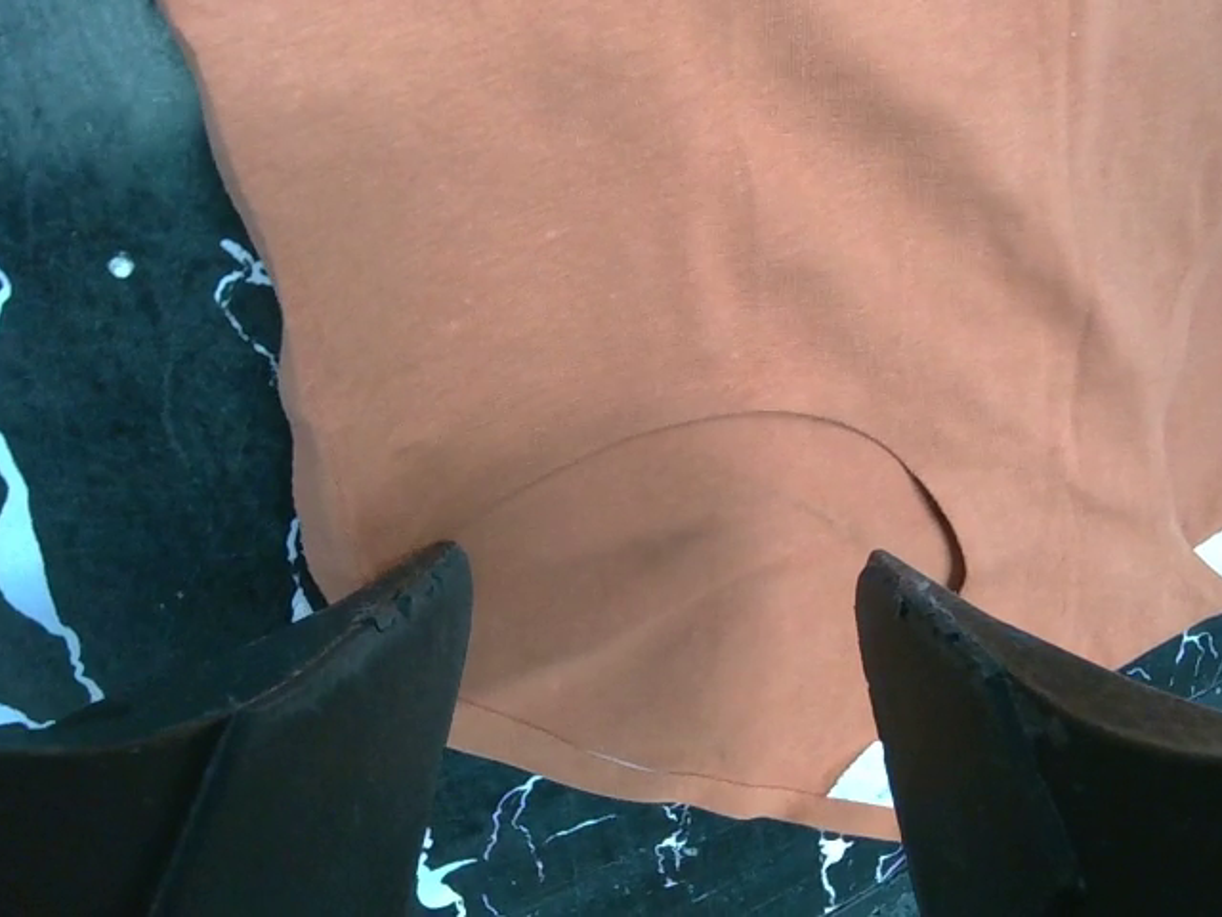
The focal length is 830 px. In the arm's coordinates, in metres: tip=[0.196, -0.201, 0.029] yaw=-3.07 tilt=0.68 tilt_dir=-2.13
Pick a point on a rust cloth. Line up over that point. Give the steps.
Rust cloth: at (779, 285)
Going straight down, the gripper lands at: (624, 530)
Error right in the image ≈ 0.033 m
Error up in the image ≈ 0.046 m
Image right, in the arm's axes = (cos(yaw), sin(yaw)) = (cos(-3.07), sin(-3.07)) = (-0.997, -0.072)
Image up, in the arm's axes = (-sin(yaw), cos(yaw)) = (0.072, -0.997)
Move = error right × image right + error up × image up = 0.033 × (-0.997, -0.072) + 0.046 × (0.072, -0.997) = (-0.030, -0.048) m
Goal = tip + move = (0.196, -0.201) + (-0.030, -0.048) = (0.166, -0.249) m
Distance to move = √((-0.030)² + (-0.048)²) = 0.057 m
Lined up before the move (within 0.02 m)? 0.057 ≥ 0.02, so no
